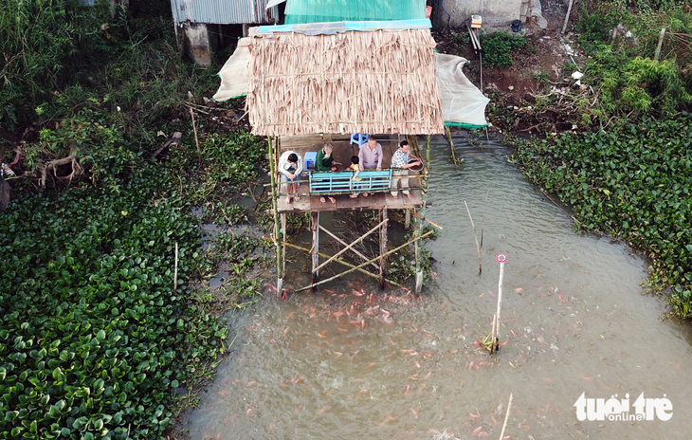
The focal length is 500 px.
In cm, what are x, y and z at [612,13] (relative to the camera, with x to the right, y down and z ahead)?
(887, -686, 1667)

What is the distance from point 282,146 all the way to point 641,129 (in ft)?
33.9

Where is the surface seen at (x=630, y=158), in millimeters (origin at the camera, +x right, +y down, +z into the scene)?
(7604, -1632, 13383)

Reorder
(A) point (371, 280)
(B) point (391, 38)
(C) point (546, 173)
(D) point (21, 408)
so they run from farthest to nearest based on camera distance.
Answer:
(C) point (546, 173) > (A) point (371, 280) > (B) point (391, 38) > (D) point (21, 408)

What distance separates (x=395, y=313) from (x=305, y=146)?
405cm

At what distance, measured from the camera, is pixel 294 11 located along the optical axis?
12633 millimetres

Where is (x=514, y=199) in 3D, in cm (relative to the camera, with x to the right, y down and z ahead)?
(446, -54, 1330)

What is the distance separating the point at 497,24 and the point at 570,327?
11.1 m

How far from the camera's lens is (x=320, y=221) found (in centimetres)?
1242

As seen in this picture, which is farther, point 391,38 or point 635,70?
point 635,70

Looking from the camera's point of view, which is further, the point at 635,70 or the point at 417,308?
the point at 635,70

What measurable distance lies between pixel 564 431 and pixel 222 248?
7848mm

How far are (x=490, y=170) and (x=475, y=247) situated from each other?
11.0ft

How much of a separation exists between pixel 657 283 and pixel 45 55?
50.1 feet

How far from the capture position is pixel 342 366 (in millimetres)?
9430

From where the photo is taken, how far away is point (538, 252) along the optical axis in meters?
11.8

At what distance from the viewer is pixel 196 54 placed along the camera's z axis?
1568cm

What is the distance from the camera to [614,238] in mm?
12086

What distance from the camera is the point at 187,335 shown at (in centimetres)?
966

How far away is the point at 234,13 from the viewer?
585 inches

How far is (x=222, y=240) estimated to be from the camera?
38.5 feet

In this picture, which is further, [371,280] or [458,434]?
[371,280]

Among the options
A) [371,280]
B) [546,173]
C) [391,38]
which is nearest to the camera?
[391,38]
